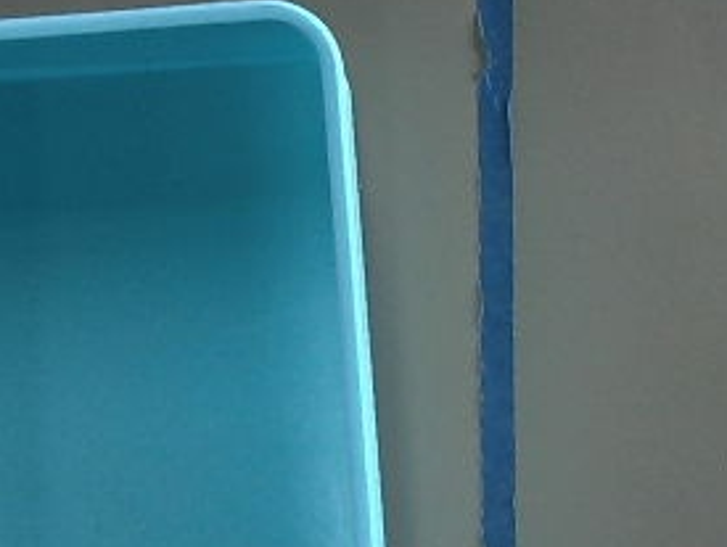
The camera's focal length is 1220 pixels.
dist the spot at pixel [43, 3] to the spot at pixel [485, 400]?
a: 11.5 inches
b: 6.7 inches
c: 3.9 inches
b

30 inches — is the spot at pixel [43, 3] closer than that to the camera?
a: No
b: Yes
b

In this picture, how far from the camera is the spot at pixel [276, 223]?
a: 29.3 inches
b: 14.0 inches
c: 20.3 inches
b

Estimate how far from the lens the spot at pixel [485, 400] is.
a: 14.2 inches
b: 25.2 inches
a

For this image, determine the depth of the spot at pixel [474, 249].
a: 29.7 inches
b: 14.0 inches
b

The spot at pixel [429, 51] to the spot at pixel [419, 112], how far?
0.7 inches

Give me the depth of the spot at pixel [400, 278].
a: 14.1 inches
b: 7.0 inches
a

